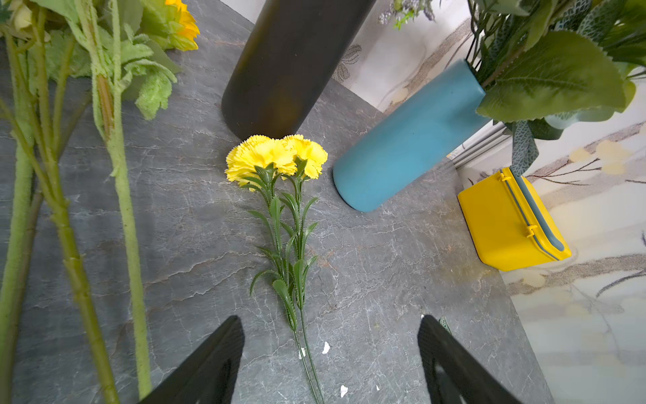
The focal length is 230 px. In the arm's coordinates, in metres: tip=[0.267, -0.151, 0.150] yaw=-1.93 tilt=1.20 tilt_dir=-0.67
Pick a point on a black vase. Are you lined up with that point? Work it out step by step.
Black vase: at (303, 32)
Spot straight below the gripper: (226, 349)
Gap right in the picture ≈ -0.032 m, after correcting for the viewing angle (in raw pixels, the point is right of the landing spot)
Gap up in the picture ≈ 0.206 m
Picture right, in the arm's axes = (cos(yaw), sin(yaw)) = (cos(-1.93), sin(-1.93)) = (-0.352, -0.936)
Picture up, in the arm's axes = (-sin(yaw), cos(yaw)) = (0.936, -0.352)
Move = gap right × picture right + gap up × picture up = -0.032 × (-0.352, -0.936) + 0.206 × (0.936, -0.352) = (0.204, -0.043) m
Goal = tip + move = (0.267, -0.151) + (0.204, -0.043) = (0.471, -0.194) m
Length of the move = √(0.204² + (-0.043)²) = 0.208 m
Lined up (within 0.02 m)? 0.208 ≥ 0.02, so no
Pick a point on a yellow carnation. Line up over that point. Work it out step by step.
Yellow carnation: at (308, 149)
Spot straight below the gripper: (226, 349)
Gap right in the picture ≈ 0.021 m
Gap up in the picture ≈ 0.167 m
Picture right, in the arm's axes = (cos(yaw), sin(yaw)) = (cos(-1.93), sin(-1.93)) = (-0.352, -0.936)
Picture up, in the arm's axes = (-sin(yaw), cos(yaw)) = (0.936, -0.352)
Move = gap right × picture right + gap up × picture up = 0.021 × (-0.352, -0.936) + 0.167 × (0.936, -0.352) = (0.149, -0.078) m
Goal = tip + move = (0.267, -0.151) + (0.149, -0.078) = (0.416, -0.229) m
Length of the move = √(0.149² + (-0.078)²) = 0.168 m
Lined up already (within 0.02 m)? 0.168 ≥ 0.02, so no
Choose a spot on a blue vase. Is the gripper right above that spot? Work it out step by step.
Blue vase: at (436, 120)
Spot straight below the gripper: (226, 349)
Gap right in the picture ≈ 0.120 m
Gap up in the picture ≈ 0.192 m
Picture right, in the arm's axes = (cos(yaw), sin(yaw)) = (cos(-1.93), sin(-1.93)) = (-0.352, -0.936)
Picture up, in the arm's axes = (-sin(yaw), cos(yaw)) = (0.936, -0.352)
Move = gap right × picture right + gap up × picture up = 0.120 × (-0.352, -0.936) + 0.192 × (0.936, -0.352) = (0.137, -0.180) m
Goal = tip + move = (0.267, -0.151) + (0.137, -0.180) = (0.404, -0.331) m
Length of the move = √(0.137² + (-0.180)²) = 0.226 m
Lined up (within 0.02 m)? 0.226 ≥ 0.02, so no
